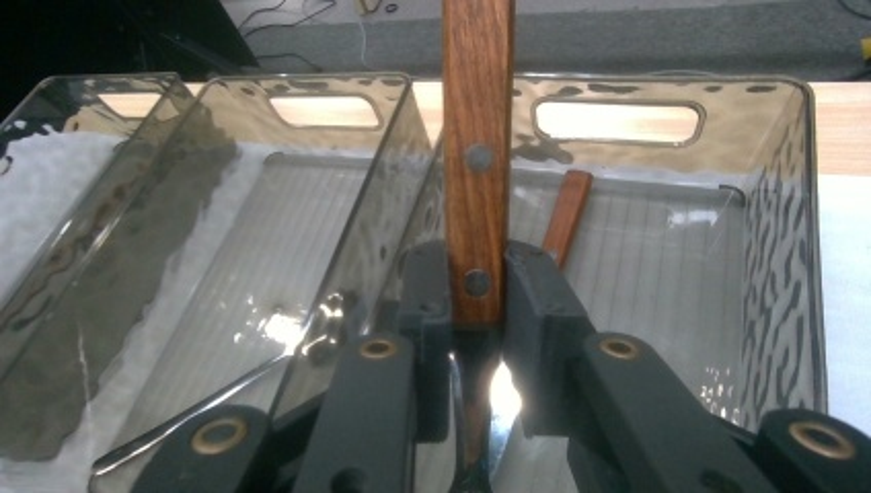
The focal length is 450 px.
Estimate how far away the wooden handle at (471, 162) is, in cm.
7.7
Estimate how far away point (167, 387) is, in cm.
27.9
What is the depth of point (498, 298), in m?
0.085
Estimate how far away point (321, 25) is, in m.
1.758
